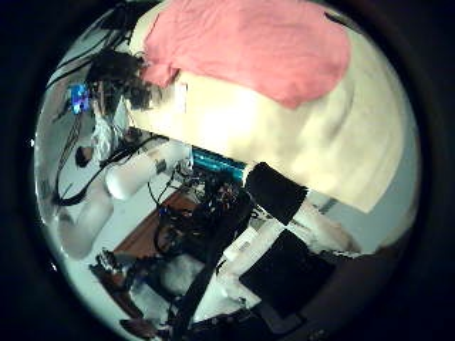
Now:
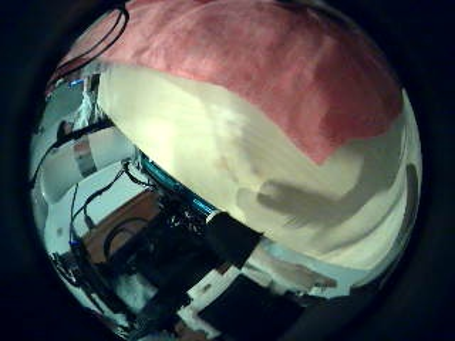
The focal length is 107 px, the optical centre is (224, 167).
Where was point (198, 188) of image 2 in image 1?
[243, 157]
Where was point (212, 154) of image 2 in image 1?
[248, 143]
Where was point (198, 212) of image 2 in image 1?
[236, 180]
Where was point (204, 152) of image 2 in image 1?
[245, 143]
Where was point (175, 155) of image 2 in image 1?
[233, 147]
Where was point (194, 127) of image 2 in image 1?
[241, 136]
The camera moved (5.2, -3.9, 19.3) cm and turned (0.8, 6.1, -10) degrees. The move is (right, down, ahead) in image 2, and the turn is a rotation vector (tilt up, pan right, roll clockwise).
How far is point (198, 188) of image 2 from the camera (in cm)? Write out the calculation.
In image 1: (243, 157)
Lens distortion: small
Corrected for the turn = (243, 157) rotated by (-0.8, -6.1, 10) degrees = (233, 161)
Parallax in x = 233 - 198 = 35 px
Pixels from centre = 233 - 224 = 9 px
Depth = (focal length × move right - pixels from centre × move ahead) / parallax = (107 × 5.2 - 9 × 19.3) / 35 = (556.4 - 173.7) / 35 = 382.7 / 35 = 10.9 cm
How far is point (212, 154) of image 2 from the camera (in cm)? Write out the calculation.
In image 1: (248, 143)
Lens distortion: small
Corrected for the turn = (248, 143) rotated by (-0.8, -6.1, 10) degrees = (240, 148)
Parallax in x = 240 - 212 = 28 px
Pixels from centre = 240 - 224 = 16 px
Depth = (focal length × move right - pixels from centre × move ahead) / parallax = (107 × 5.2 - 16 × 19.3) / 28 = (556.4 - 308.8) / 28 = 247.6 / 28 = 8.8 cm
